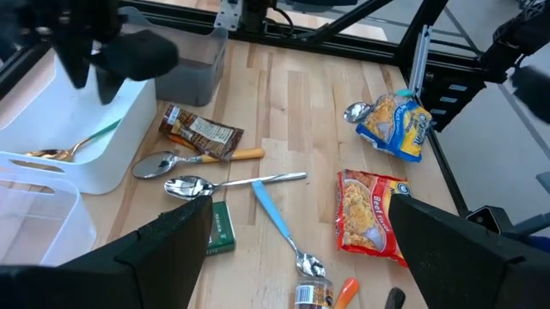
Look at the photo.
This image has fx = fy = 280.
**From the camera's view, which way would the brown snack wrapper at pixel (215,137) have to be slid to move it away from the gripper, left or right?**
left

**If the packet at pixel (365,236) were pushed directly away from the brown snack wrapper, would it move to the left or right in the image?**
right

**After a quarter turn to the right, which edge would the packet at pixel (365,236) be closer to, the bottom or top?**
bottom

